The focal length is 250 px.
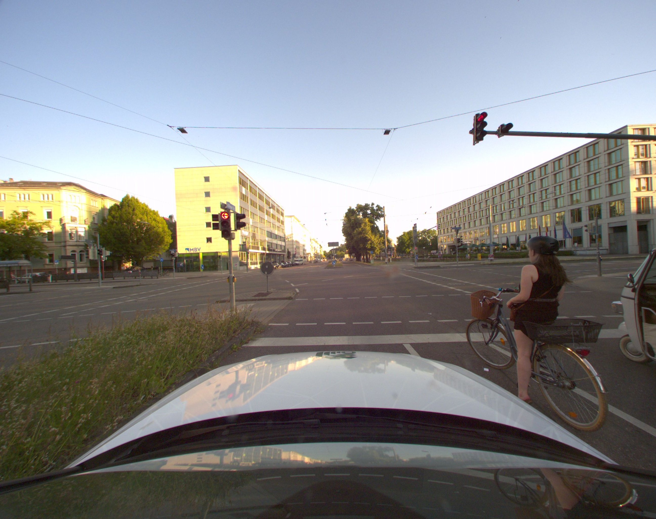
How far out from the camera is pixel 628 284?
11.3ft

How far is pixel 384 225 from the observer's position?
52526 millimetres

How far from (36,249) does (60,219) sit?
6.44 m

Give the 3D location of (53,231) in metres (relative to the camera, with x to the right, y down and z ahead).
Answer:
(-49.69, -4.64, 43.76)

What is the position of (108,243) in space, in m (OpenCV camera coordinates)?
(-38.83, -2.44, 42.57)

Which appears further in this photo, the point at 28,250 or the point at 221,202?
the point at 28,250

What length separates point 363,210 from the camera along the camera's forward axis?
66.8 meters

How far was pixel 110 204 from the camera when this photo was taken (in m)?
52.5

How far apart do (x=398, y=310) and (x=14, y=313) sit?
54.6 ft

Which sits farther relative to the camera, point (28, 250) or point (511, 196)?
point (511, 196)

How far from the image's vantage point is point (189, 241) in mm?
53564

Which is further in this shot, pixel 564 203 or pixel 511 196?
pixel 511 196

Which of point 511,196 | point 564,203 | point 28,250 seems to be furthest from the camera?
point 511,196

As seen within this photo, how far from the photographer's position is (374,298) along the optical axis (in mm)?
9520

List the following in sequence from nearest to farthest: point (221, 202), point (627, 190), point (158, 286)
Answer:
point (221, 202) < point (158, 286) < point (627, 190)

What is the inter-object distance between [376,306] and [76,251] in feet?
197

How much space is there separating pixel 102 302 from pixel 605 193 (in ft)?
248

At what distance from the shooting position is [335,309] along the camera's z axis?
775 centimetres

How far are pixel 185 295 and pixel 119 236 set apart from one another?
42.4m

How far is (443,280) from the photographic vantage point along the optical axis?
50.9 ft

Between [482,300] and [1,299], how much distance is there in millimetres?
26757

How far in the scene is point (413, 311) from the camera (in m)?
7.15

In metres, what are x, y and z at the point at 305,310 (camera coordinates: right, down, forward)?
(-0.87, 1.62, 7.75)
